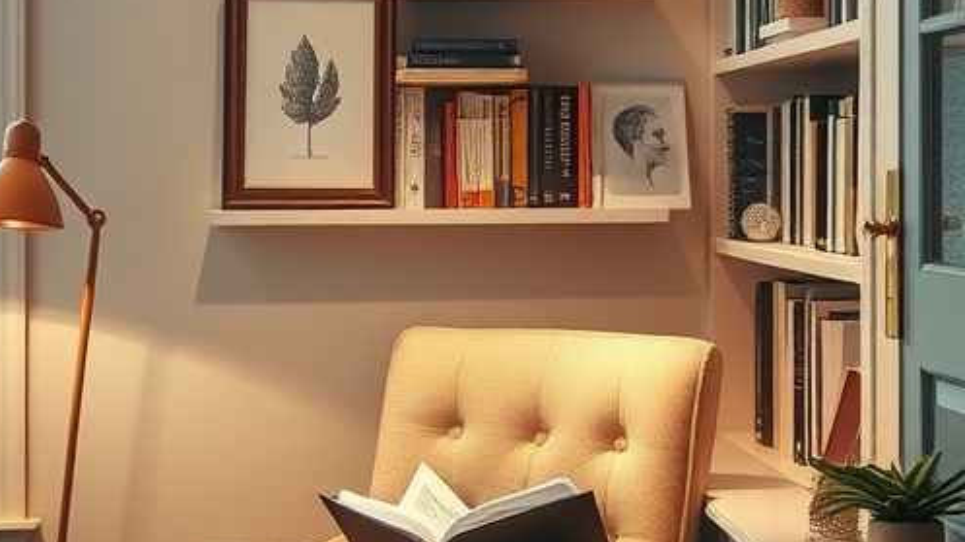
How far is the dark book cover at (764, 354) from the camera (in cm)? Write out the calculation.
Edge pixels: (764, 281), (764, 446)
Actual span ~ 31.8 cm
Span in the image = 446 - 281 = 165 px
Focal length ~ 1790 px
Distance = focal length * actual span / span in the image = 1790 * 31.8 / 165 = 345.0 cm
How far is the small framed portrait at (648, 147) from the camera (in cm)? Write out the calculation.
Edge pixels: (639, 84), (639, 210)
Actual span ~ 25.1 cm
Span in the image = 210 - 84 = 126 px
Distance = focal length * actual span / span in the image = 1790 * 25.1 / 126 = 356.6 cm
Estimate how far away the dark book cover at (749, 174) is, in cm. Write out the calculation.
Edge pixels: (741, 109), (741, 238)
Actual span ~ 25.2 cm
Span in the image = 238 - 109 = 129 px
Distance = focal length * actual span / span in the image = 1790 * 25.2 / 129 = 349.7 cm
